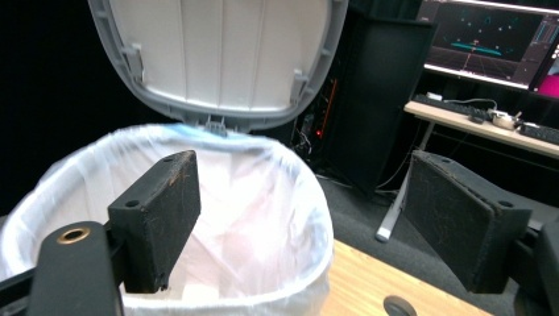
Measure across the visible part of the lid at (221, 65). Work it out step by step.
True size ≈ 19.1 cm
Edge pixels: (114, 65), (328, 65)
Apparent size = 328 - 114 = 214 px
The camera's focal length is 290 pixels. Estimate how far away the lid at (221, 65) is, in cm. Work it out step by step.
Depth = focal length * true size / apparent size = 290 * 19.1 / 214 = 25.9 cm
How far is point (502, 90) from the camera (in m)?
1.429
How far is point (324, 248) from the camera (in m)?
0.172
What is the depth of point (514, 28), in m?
1.310
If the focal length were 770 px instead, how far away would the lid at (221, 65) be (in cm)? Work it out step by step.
Depth = focal length * true size / apparent size = 770 * 19.1 / 214 = 68.7 cm
